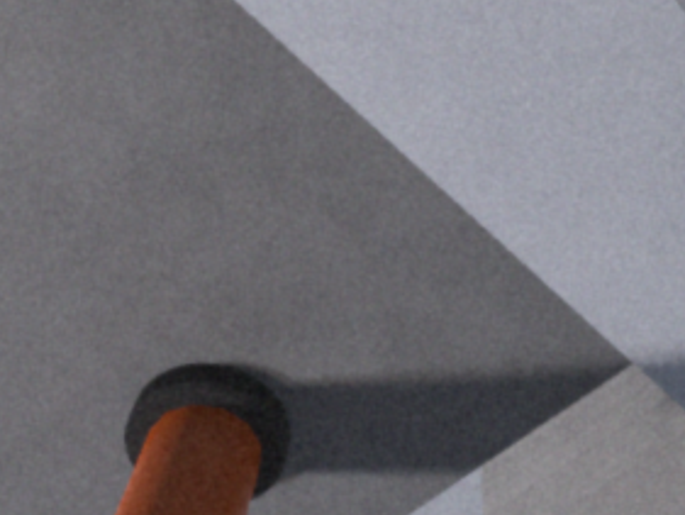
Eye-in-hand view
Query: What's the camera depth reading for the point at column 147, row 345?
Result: 61.4 cm.
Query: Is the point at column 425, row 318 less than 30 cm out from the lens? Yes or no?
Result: No.
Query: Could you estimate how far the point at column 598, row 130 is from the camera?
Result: 52.6 cm.
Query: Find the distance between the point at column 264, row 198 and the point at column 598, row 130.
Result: 17.2 cm.
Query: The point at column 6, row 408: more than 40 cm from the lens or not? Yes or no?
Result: Yes.
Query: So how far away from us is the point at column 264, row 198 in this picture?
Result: 56.5 cm.
